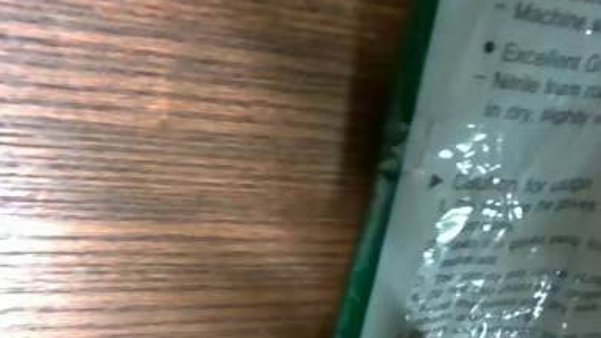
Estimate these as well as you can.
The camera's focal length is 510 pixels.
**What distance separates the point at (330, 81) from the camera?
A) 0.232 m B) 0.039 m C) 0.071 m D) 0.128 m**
C) 0.071 m

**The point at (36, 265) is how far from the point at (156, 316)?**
0.019 m

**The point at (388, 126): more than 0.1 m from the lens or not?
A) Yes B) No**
B) No

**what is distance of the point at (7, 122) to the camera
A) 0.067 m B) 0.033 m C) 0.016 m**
A) 0.067 m

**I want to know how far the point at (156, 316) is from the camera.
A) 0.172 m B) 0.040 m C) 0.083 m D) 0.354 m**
C) 0.083 m

